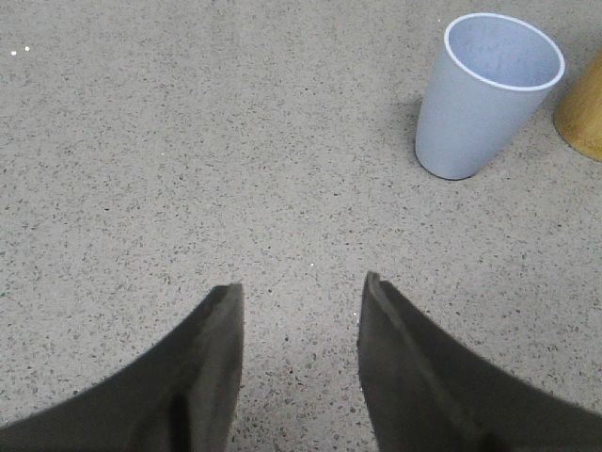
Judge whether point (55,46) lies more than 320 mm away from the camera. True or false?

true

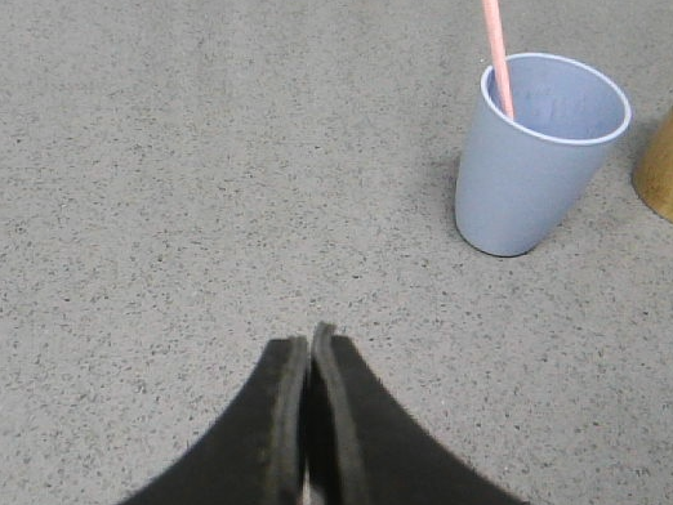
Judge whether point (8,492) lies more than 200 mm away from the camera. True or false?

true

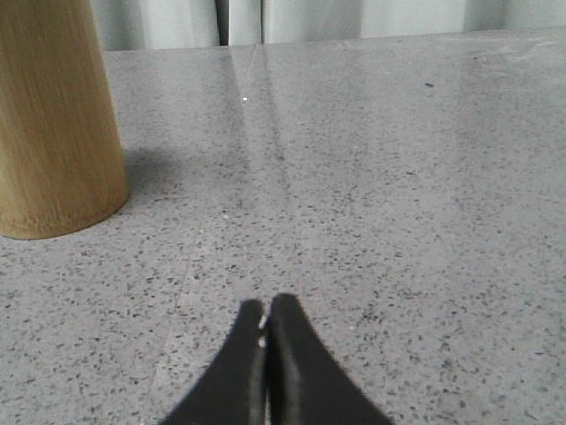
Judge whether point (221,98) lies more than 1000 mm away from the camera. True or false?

false

